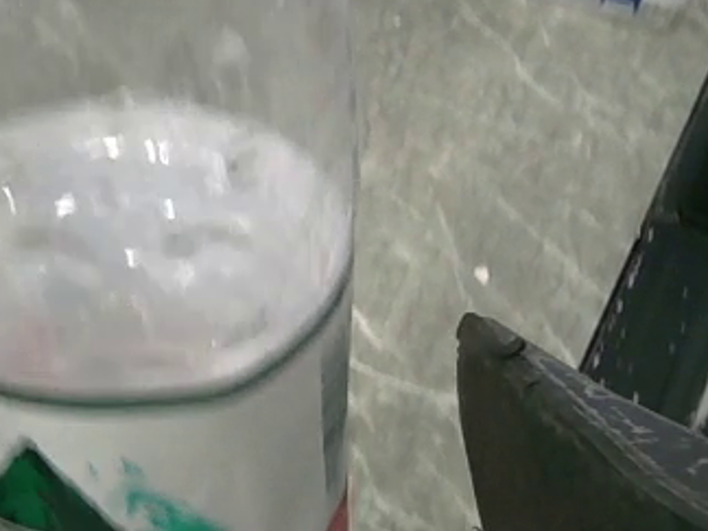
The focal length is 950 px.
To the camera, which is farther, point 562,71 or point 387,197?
point 562,71

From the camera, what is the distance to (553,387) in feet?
0.37

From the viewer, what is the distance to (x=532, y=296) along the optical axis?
0.58m

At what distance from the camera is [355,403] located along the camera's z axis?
539 mm

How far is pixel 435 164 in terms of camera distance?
63.1cm

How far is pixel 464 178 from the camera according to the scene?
627mm

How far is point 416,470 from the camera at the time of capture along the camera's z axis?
1.710 feet

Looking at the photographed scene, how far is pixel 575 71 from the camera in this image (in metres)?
0.68

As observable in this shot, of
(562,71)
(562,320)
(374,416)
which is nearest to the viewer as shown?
(374,416)

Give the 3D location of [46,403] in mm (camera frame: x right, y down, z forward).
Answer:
(-30, 14, 91)

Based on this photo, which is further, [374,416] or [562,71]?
[562,71]

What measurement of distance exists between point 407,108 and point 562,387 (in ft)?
1.82

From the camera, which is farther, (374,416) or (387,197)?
(387,197)

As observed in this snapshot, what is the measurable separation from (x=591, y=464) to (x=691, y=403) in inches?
19.24

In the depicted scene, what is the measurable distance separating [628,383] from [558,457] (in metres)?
0.47

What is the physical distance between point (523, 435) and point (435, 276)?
1.541 ft

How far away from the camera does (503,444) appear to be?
12.5 cm

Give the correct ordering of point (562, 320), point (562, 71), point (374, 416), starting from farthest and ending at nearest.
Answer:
point (562, 71) → point (562, 320) → point (374, 416)

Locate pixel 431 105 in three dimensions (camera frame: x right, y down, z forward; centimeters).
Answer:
(5.2, -11.0, 65.6)

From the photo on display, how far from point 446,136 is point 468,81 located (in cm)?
5.3

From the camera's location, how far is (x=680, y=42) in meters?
0.70

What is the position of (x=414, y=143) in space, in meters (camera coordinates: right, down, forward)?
(0.039, -0.082, 0.638)

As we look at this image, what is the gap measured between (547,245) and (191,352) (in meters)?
0.53
